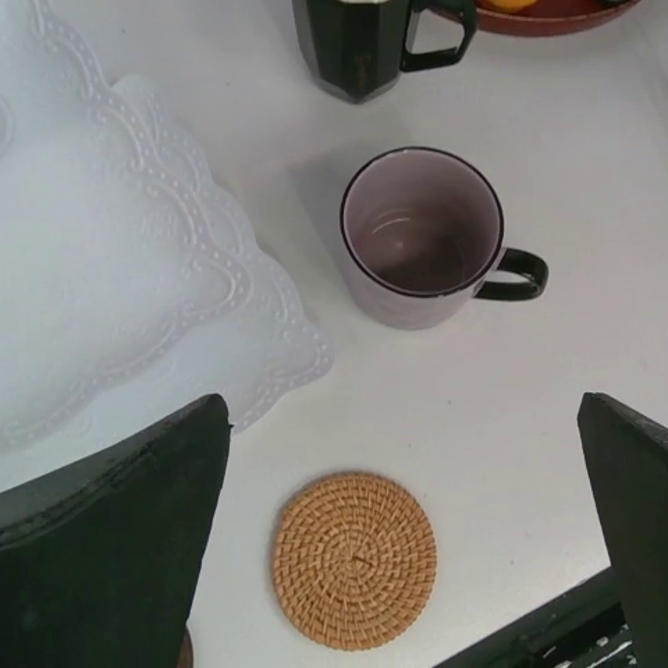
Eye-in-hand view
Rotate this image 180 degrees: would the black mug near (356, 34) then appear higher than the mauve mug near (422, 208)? No
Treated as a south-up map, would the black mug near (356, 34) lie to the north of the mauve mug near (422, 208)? No
